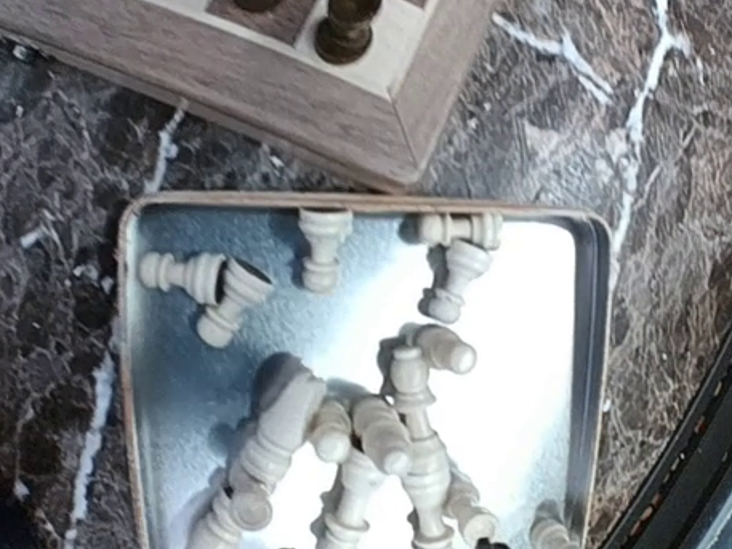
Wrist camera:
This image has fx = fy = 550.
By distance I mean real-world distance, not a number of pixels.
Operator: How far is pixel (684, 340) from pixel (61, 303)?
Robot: 0.244 meters.
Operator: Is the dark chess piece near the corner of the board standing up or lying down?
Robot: It is standing upright on the board.
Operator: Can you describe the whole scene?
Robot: An open metal tin holding a jumble of cream-white chess pieces sits on a dark, white-veined surface. Above it is the corner of a wooden chessboard with dark pieces on it. A dark curved object is partly visible at the lower right.
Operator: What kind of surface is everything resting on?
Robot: A dark marble-patterned surface with white veins.
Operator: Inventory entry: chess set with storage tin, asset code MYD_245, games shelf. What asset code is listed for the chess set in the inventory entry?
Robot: MYD_245
